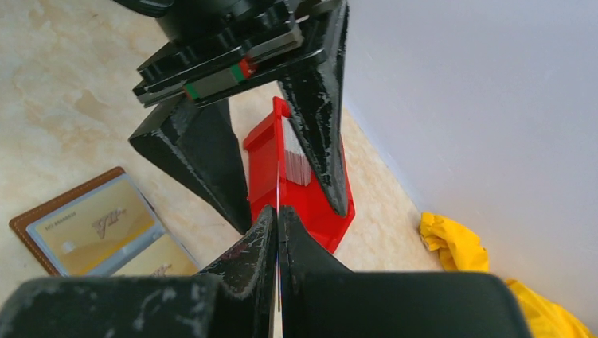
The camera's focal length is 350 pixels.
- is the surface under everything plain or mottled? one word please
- mottled
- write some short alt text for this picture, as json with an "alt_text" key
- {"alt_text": "black gripper fingers around a red object, with crumpled yellow material off to the right"}
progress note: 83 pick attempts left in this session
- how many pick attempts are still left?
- 83 pick attempts
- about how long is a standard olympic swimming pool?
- 50 metres
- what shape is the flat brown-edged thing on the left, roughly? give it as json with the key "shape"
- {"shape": "rectangle"}
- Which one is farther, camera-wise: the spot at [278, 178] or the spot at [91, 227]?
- The spot at [278, 178]
